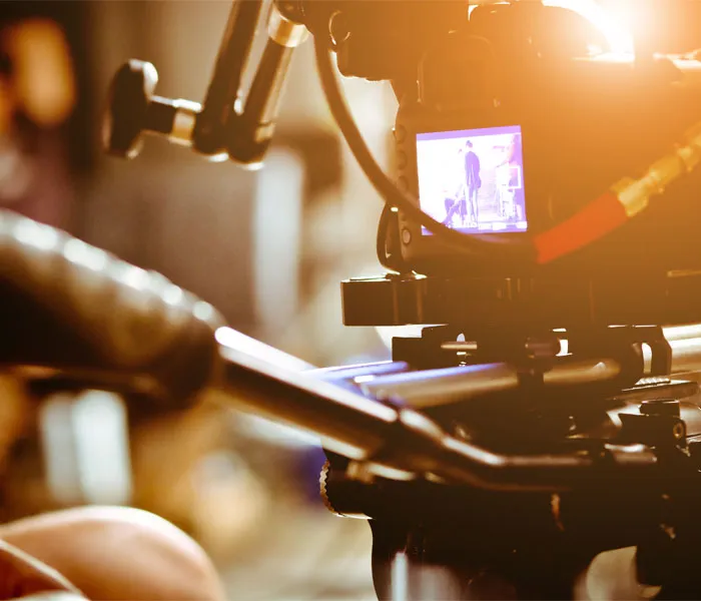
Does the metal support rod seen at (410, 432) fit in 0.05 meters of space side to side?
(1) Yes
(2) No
1
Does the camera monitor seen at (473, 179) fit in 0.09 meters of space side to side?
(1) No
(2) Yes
2
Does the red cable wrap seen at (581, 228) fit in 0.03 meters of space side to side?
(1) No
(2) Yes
2
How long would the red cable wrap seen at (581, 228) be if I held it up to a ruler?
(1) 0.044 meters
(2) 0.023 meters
1
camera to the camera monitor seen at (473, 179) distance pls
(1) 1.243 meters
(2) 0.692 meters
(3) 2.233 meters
2
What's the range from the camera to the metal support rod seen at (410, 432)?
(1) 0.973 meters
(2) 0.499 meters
2
